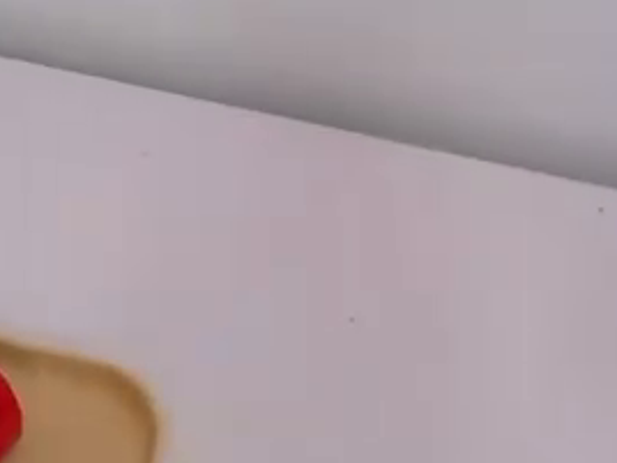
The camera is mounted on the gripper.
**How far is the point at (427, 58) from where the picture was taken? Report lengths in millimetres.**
482

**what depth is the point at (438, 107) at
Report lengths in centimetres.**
50.2

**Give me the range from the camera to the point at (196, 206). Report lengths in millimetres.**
431

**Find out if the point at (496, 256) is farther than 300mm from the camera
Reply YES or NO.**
YES

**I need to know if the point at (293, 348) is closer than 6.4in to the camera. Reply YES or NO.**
NO

